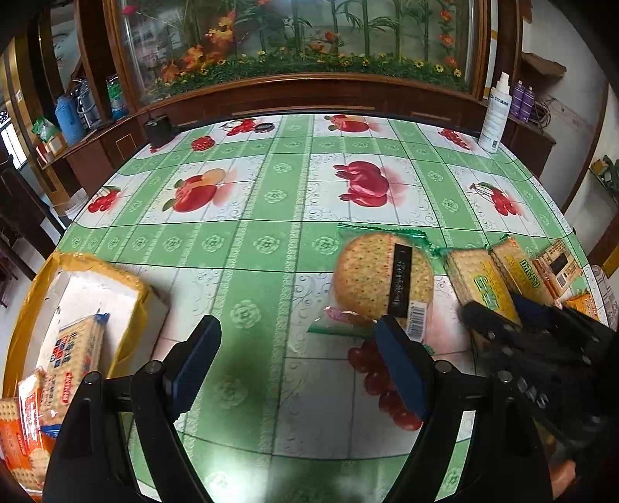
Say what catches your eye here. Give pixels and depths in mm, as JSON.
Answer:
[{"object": "fruit-print tablecloth", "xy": [270, 247], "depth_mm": 207}, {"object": "yellow-taped box", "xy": [96, 286], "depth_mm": 184}]

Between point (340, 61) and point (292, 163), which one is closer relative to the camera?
point (292, 163)

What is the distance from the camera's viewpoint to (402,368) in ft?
0.248

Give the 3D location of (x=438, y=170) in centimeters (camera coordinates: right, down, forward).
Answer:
(19.5, -11.7, 27.5)

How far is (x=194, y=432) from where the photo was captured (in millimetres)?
113

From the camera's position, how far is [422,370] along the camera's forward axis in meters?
0.067

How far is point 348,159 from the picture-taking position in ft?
0.958

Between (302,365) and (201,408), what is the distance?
75mm

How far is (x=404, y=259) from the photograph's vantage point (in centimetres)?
16.2

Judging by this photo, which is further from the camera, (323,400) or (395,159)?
(395,159)

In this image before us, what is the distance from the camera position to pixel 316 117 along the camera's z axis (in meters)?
0.389

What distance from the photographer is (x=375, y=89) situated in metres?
0.850

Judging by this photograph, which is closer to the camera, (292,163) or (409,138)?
(292,163)

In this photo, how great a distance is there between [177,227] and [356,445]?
25.4 cm

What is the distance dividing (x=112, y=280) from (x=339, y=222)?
0.220m

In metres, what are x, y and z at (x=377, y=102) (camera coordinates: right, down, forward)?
(0.370, -0.700, 0.899)

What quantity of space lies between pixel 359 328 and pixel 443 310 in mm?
71

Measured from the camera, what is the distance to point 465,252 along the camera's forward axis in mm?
165
